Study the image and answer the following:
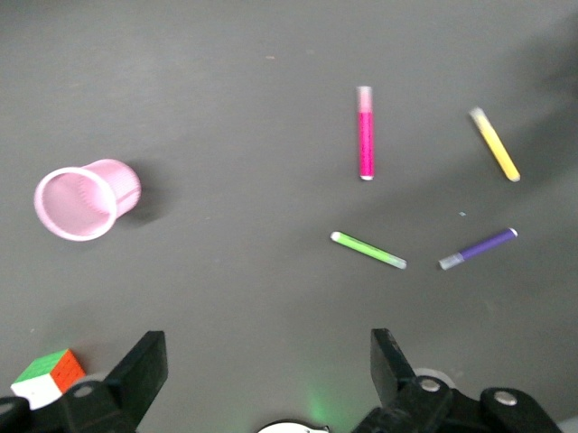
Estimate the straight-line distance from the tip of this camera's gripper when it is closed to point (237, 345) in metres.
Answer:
0.476

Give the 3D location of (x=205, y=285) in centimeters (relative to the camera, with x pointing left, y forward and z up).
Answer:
(14.0, 56.8, -10.6)

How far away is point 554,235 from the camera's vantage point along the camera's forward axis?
0.592 metres

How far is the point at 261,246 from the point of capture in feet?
1.821

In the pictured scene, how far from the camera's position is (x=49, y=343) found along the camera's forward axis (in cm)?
57.6

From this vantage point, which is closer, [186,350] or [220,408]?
[186,350]

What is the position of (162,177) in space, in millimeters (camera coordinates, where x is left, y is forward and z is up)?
(189, 510, 63)

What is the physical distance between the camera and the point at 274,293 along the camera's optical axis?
0.581 m

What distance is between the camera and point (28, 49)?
447mm

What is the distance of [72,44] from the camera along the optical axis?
0.449 m

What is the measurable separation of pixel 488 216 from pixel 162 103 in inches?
20.95

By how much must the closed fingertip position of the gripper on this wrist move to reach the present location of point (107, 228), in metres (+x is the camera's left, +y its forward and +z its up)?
(0.217, 0.265, 0.052)

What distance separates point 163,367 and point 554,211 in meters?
0.658

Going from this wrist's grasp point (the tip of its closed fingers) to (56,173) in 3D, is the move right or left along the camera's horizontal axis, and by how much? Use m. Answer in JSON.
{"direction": "left", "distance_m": 0.264}

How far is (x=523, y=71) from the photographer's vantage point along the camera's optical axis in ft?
1.664

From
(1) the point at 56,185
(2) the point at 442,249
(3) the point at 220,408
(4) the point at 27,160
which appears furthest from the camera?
(3) the point at 220,408

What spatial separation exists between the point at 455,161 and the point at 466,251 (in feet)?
0.507

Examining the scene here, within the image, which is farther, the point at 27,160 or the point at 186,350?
the point at 186,350

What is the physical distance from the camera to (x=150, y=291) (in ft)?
1.847

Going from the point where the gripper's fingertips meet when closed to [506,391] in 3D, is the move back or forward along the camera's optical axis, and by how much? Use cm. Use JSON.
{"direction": "back", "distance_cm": 6.6}

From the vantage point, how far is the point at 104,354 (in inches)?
23.26

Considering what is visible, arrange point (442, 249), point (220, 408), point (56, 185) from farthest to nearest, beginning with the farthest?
1. point (220, 408)
2. point (442, 249)
3. point (56, 185)

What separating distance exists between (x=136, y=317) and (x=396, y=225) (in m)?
0.452

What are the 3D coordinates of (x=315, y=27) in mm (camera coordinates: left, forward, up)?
(-32, 467, 259)

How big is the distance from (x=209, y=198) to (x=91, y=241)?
0.633 ft

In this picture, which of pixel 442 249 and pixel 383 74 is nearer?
pixel 383 74

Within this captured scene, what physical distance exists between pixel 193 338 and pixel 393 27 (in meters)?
0.571
